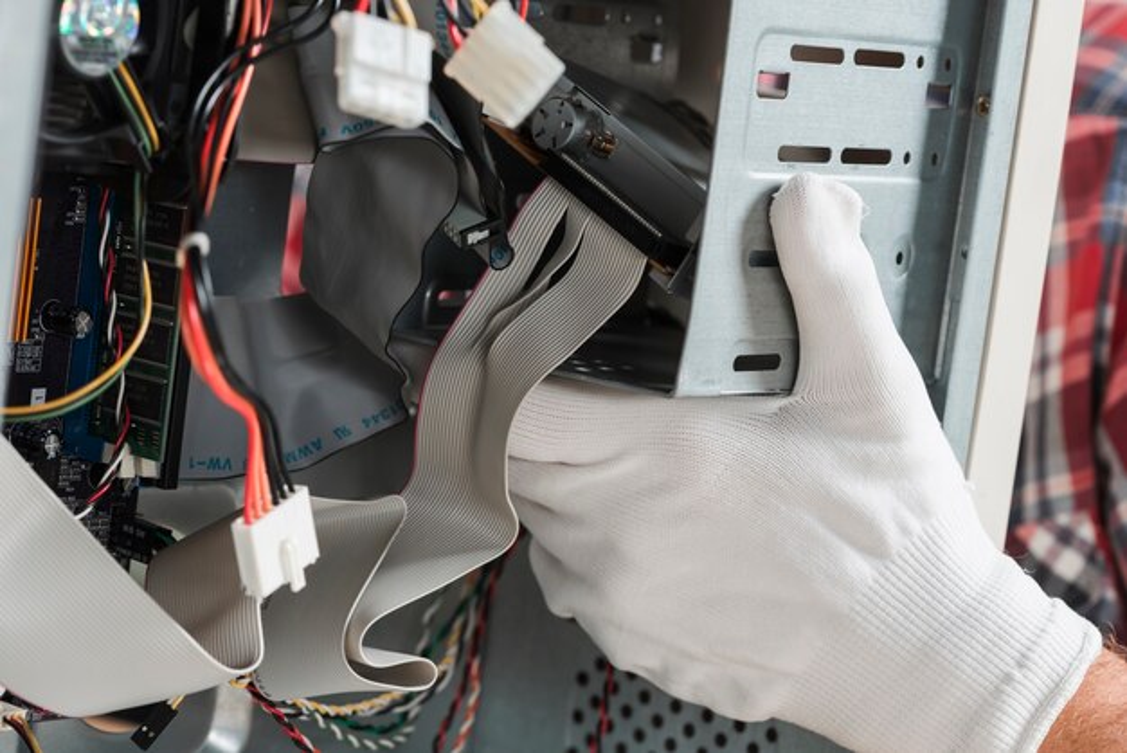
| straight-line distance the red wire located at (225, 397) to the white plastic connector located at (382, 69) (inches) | 4 |
